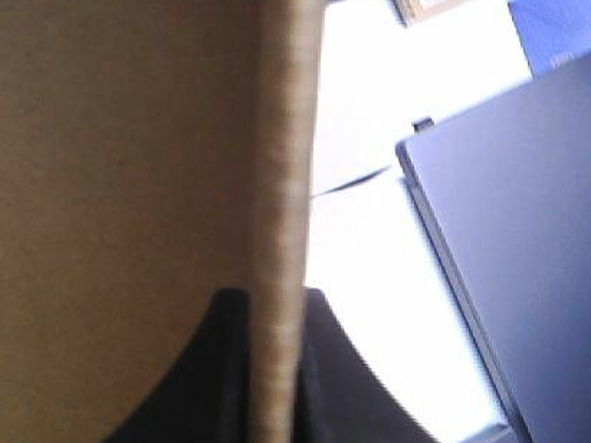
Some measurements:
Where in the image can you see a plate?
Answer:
not in view
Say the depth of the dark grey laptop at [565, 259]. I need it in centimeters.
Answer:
about 51.8 centimetres
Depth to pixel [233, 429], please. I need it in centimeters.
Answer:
about 8.1 centimetres
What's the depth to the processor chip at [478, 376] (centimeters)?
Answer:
not in frame
